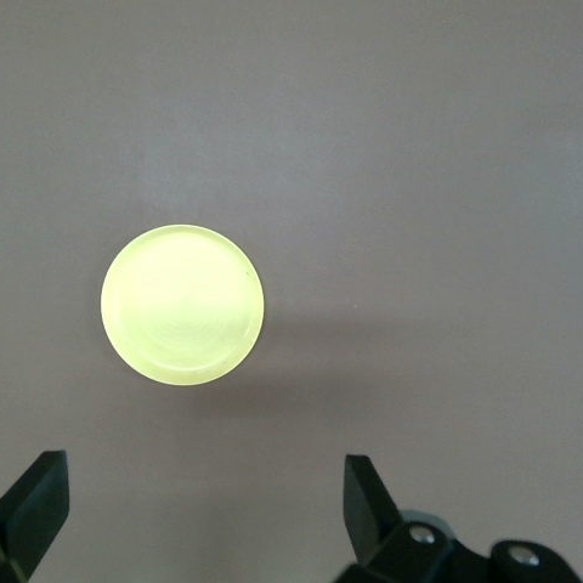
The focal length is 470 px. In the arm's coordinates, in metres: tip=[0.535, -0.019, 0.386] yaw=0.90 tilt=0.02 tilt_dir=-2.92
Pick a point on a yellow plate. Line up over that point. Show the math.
Yellow plate: at (182, 306)
Spot straight below the gripper: (234, 310)
Gap right in the picture ≈ -0.061 m
Gap up in the picture ≈ 0.006 m
Picture right, in the arm's axes = (cos(yaw), sin(yaw)) = (cos(0.90), sin(0.90)) = (0.622, 0.783)
Picture up, in the arm's axes = (-sin(yaw), cos(yaw)) = (-0.783, 0.622)
Move = gap right × picture right + gap up × picture up = -0.061 × (0.622, 0.783) + 0.006 × (-0.783, 0.622) = (-0.043, -0.044) m
Goal = tip + move = (0.535, -0.019) + (-0.043, -0.044) = (0.492, -0.063) m
Length of the move = √((-0.043)² + (-0.044)²) = 0.062 m
Lined up already (within 0.02 m)? 0.062 ≥ 0.02, so no
